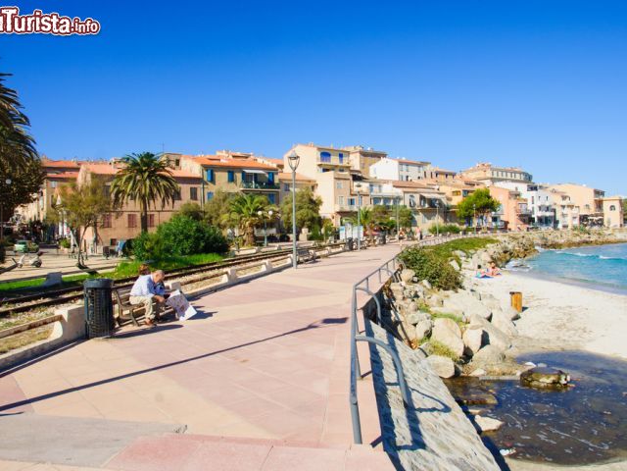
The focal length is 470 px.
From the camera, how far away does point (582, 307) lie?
77.0ft

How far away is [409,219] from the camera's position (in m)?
67.9

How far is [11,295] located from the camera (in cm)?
1631

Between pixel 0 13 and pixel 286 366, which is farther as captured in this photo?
pixel 0 13

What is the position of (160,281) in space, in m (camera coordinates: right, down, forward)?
(-3.28, 0.97, 10.03)

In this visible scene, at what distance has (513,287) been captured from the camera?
30.6 m

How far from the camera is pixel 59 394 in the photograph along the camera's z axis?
19.2ft

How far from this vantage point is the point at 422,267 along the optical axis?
1004 inches

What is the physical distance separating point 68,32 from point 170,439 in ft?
60.4

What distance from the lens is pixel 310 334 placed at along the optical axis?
8.88 m

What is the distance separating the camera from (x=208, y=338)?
8.70 metres

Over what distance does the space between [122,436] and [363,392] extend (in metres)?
2.67

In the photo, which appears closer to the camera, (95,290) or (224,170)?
(95,290)

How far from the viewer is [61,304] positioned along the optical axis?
1415 centimetres

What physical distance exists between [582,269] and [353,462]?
50102 millimetres

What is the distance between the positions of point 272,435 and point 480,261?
41.9 meters

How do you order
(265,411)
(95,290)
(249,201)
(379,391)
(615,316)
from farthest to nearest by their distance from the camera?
(249,201), (615,316), (95,290), (379,391), (265,411)

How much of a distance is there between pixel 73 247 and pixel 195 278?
85.7 ft

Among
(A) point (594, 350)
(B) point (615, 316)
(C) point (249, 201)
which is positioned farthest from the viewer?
(C) point (249, 201)

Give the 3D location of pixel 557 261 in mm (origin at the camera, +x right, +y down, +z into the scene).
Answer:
(28500, 3025, 55548)

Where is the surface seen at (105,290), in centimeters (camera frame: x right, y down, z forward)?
(-374, 99, 841)

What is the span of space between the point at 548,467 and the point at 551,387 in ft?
14.1
